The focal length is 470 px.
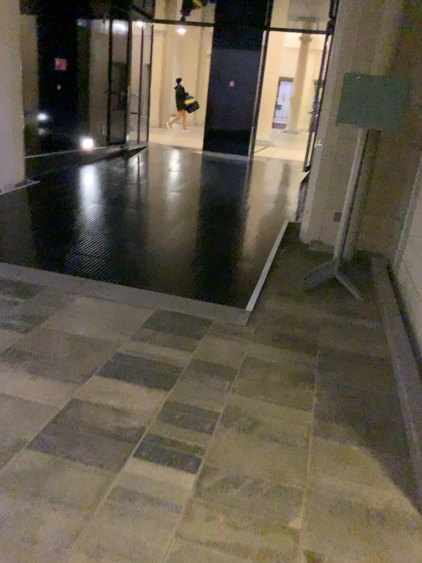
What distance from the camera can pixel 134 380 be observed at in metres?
2.59

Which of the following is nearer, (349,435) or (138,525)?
(138,525)

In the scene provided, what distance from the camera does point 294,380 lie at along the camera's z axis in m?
2.76

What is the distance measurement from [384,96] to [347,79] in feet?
1.07

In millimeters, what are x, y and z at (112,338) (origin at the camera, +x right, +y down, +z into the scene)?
(-630, 407, 3006)

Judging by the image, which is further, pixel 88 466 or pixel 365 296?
pixel 365 296

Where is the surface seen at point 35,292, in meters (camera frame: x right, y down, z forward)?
(-1.32, 0.13, 3.53)

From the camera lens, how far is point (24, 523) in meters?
1.68

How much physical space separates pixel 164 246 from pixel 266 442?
2.77 metres

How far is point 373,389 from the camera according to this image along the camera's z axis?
2752 millimetres

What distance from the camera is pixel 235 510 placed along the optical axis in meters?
1.83

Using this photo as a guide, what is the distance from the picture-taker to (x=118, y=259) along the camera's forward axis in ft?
14.1

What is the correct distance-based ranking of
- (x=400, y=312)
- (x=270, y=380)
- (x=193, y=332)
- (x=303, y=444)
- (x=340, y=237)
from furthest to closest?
(x=340, y=237), (x=400, y=312), (x=193, y=332), (x=270, y=380), (x=303, y=444)

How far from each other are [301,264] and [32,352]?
2.84 m

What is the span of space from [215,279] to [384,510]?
8.23 ft

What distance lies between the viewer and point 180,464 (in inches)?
79.8

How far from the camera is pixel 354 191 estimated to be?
4.65m

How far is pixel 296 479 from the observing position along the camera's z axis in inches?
79.1

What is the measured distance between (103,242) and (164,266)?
2.45 feet

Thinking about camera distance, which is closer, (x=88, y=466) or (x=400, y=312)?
(x=88, y=466)

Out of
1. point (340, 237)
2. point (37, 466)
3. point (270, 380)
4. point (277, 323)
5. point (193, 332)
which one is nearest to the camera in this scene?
point (37, 466)

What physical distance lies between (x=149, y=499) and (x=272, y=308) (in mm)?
2107

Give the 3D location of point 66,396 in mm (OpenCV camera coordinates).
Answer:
(-739, 617, 2396)
